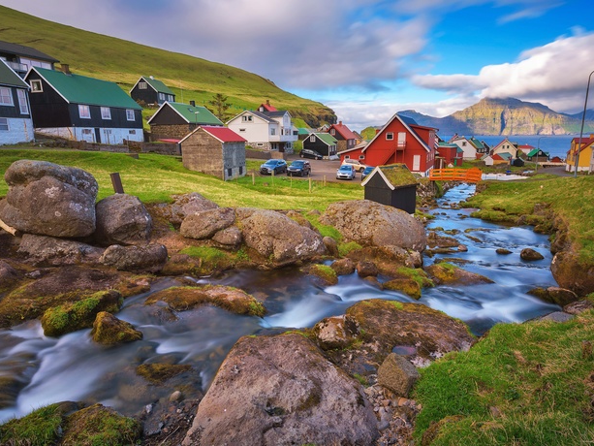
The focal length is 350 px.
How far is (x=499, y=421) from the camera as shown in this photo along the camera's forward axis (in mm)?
5709

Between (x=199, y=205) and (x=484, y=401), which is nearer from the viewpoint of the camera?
(x=484, y=401)

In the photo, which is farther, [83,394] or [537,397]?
[83,394]

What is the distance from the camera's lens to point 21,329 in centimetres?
1197

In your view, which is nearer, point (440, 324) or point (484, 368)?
point (484, 368)

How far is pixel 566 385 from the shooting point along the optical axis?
6607 millimetres

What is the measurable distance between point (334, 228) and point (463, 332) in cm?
1227

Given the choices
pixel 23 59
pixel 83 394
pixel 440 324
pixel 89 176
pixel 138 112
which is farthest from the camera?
pixel 23 59

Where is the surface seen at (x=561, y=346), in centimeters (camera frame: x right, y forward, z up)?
(623, 809, -291)

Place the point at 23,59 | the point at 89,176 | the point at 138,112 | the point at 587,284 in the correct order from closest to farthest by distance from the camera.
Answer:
the point at 587,284 < the point at 89,176 < the point at 138,112 < the point at 23,59

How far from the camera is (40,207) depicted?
55.6ft

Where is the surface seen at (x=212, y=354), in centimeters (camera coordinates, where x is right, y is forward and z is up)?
(-265, 1111, -414)

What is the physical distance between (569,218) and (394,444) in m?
26.3

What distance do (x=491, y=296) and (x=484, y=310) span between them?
191 centimetres

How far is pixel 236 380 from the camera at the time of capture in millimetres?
7635

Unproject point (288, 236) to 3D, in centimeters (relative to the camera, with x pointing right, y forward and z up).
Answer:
(-47, 1949, -73)

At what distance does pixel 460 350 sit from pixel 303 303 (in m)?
6.67

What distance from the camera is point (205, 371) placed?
10.2 metres

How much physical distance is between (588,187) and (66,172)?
38.3m

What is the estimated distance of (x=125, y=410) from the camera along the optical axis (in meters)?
8.36

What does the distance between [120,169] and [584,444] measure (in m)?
40.4

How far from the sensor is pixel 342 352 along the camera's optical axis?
34.0 feet

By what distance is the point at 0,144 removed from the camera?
138ft
